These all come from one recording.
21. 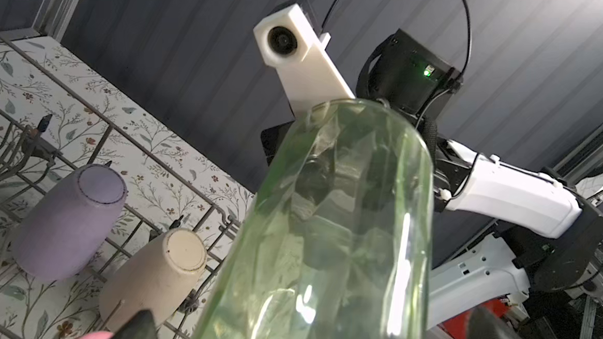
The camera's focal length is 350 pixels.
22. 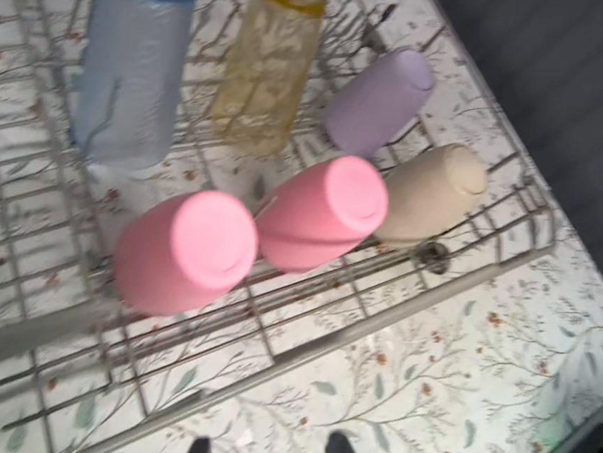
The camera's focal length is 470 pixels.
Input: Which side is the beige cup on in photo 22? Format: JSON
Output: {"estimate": "right"}
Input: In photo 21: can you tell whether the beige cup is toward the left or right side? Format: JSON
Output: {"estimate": "left"}
